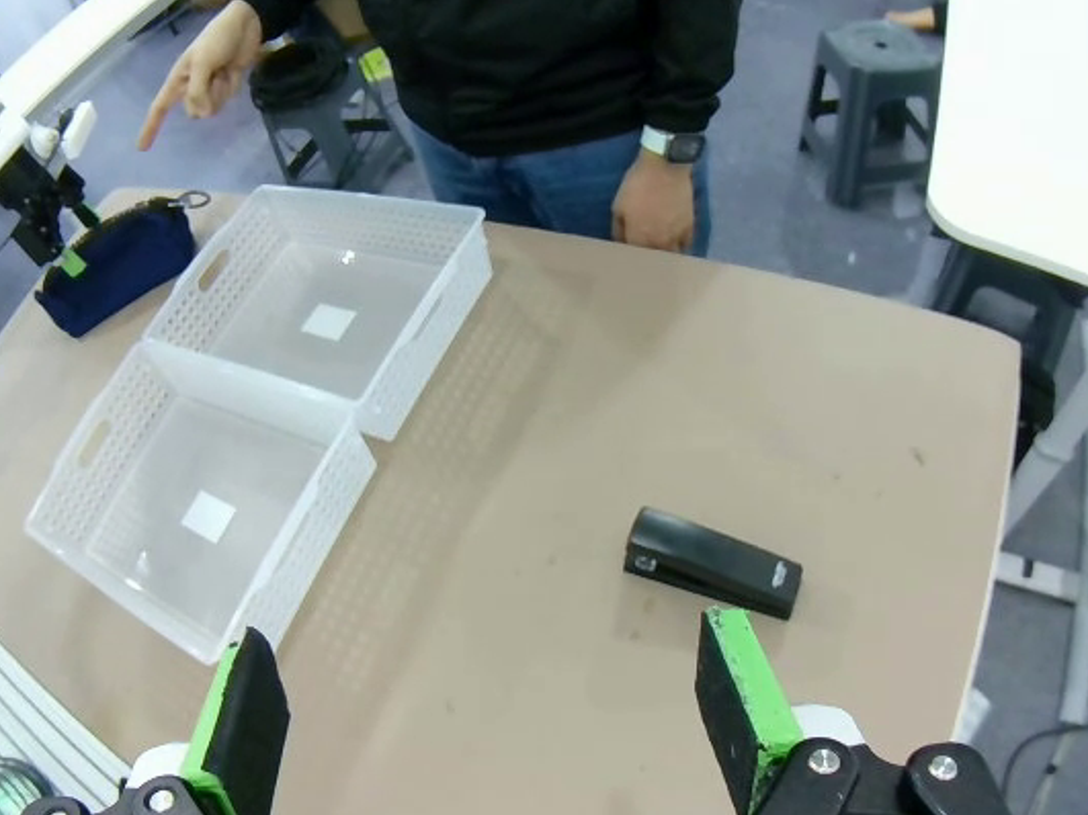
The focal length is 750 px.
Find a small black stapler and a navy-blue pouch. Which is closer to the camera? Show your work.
Small black stapler: pixel (673, 549), depth ≈ 45.7 cm
Navy-blue pouch: pixel (140, 246), depth ≈ 74.6 cm
Comparison: 45.7 < 74.6
Closer to the camera: small black stapler
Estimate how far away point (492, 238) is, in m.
0.693
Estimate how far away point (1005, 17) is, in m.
0.768
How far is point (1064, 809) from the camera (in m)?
1.042
